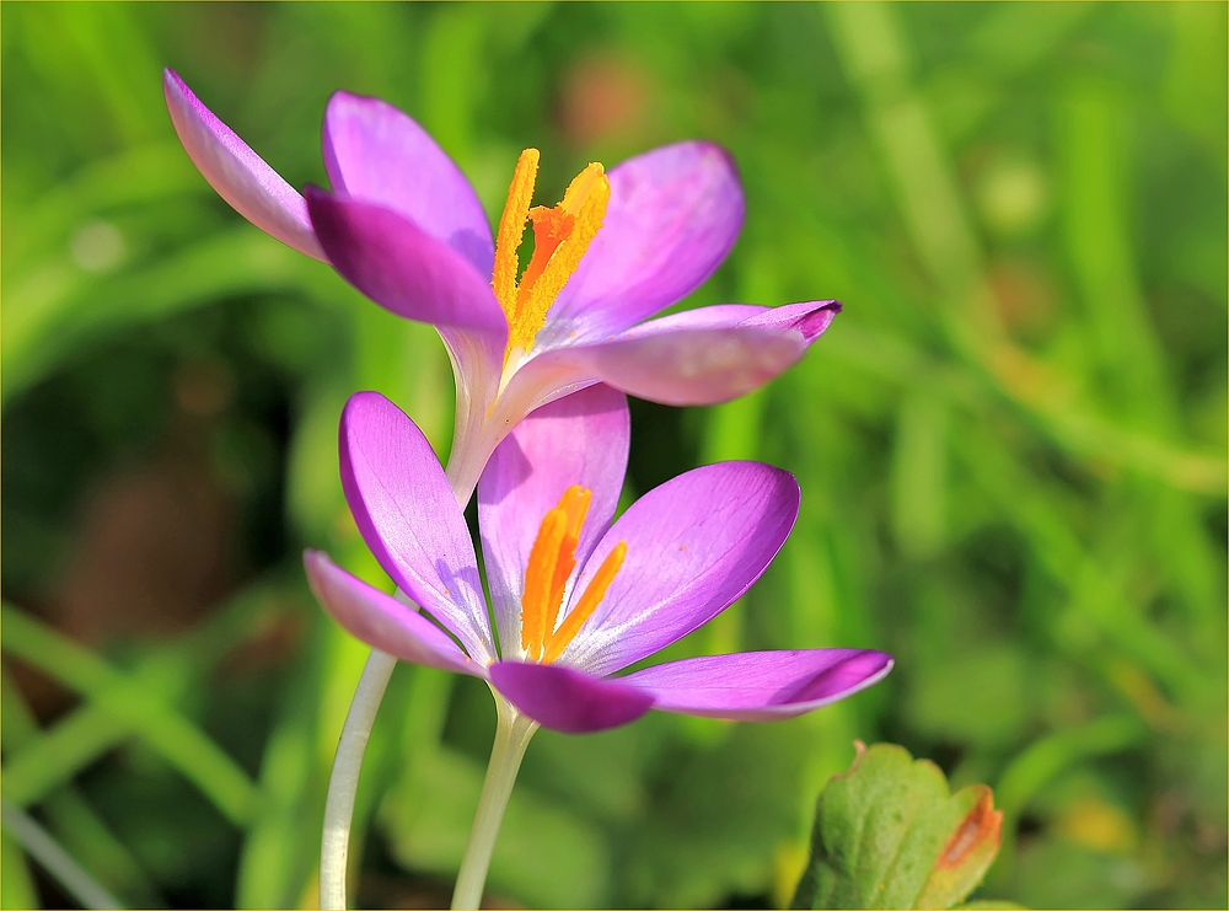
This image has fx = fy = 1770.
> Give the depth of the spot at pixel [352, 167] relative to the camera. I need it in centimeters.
17.8 centimeters.
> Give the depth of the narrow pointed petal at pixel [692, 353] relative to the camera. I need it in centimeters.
14.1 centimeters.
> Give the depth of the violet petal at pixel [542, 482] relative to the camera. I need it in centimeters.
17.8 centimeters.
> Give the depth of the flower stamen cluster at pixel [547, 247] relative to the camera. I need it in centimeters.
17.6 centimeters.
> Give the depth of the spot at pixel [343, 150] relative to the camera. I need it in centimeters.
17.8 centimeters.
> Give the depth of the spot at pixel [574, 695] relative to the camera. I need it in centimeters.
14.0 centimeters.
